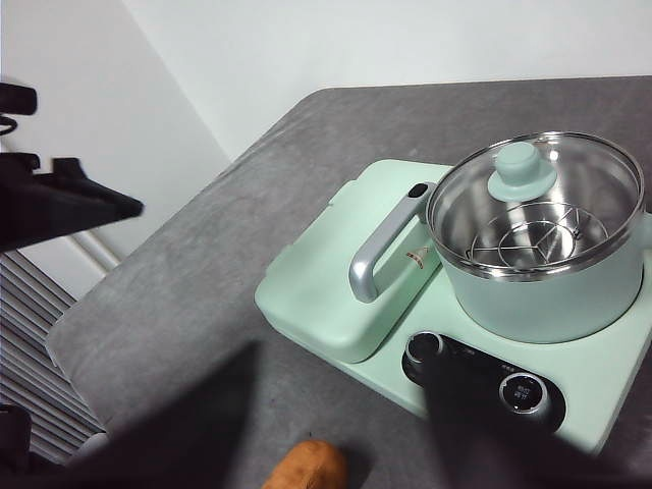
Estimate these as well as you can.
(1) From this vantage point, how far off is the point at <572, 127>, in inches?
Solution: 24.4 inches
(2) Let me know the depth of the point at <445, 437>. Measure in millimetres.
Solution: 93 millimetres
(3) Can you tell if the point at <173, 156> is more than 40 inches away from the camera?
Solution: yes
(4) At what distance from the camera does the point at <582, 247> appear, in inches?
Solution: 14.8 inches
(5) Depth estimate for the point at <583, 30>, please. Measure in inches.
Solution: 25.5 inches
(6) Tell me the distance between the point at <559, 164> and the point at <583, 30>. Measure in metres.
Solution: 0.387 metres
